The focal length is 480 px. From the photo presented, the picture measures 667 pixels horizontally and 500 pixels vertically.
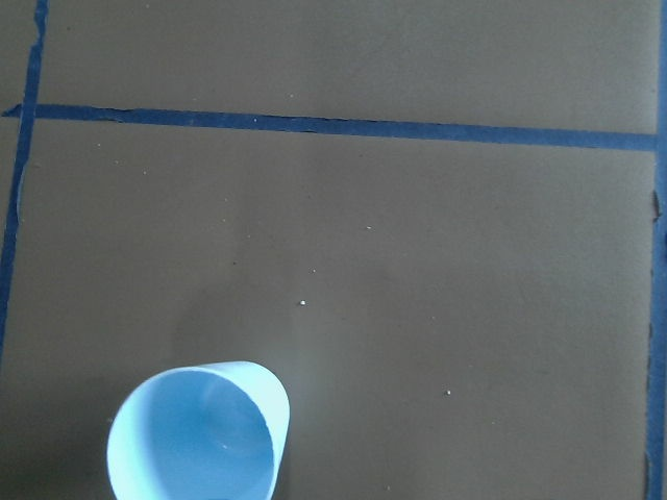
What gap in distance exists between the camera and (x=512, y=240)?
0.287 meters

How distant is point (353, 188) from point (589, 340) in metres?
0.164

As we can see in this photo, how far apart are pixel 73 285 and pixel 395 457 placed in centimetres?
22.7

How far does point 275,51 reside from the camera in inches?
12.13

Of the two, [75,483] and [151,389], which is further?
[75,483]

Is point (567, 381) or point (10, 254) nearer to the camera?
point (567, 381)

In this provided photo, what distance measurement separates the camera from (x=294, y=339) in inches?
11.56

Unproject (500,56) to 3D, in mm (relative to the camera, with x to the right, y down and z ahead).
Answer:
(102, -118, 295)

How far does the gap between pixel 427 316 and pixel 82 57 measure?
28.0 centimetres

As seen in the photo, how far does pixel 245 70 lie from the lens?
30.9 centimetres

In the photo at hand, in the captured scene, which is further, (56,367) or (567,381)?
(56,367)

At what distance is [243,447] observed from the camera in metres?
0.288

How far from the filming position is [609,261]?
28.1 centimetres

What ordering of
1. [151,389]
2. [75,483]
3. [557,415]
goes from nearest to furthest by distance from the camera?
1. [151,389]
2. [557,415]
3. [75,483]

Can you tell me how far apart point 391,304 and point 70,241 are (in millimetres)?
209

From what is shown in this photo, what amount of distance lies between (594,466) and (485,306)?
108mm

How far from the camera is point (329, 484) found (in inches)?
11.25

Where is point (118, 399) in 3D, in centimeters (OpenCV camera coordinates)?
(-13.5, 9.4, 30.0)

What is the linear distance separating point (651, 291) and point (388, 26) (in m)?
0.224

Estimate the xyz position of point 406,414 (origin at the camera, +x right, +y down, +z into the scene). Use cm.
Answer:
(4.3, 9.8, 28.5)

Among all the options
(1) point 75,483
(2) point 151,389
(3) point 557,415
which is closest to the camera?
(2) point 151,389

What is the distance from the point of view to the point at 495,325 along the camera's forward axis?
0.284 m

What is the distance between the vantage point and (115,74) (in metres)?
0.316
